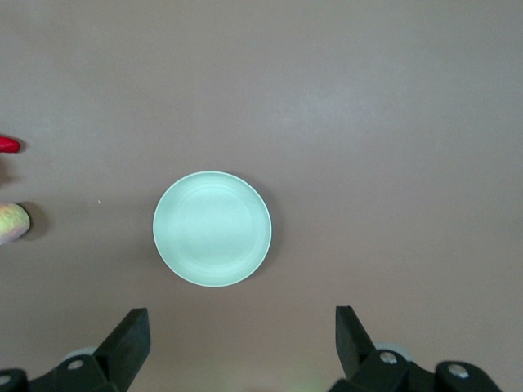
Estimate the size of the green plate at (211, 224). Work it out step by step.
Physical span ≈ 22.4 cm
Edges: (153, 229), (270, 229)
Apparent span = 270 - 153 = 117 px
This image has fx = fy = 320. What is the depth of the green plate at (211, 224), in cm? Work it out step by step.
Depth = focal length × physical span / apparent span = 320 × 22.4 / 117 = 61.3 cm
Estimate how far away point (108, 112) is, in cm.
59.2
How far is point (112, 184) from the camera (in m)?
0.614
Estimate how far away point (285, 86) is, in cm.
57.5
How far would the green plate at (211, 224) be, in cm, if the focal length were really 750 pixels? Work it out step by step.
Depth = focal length × physical span / apparent span = 750 × 22.4 / 117 = 143.6 cm
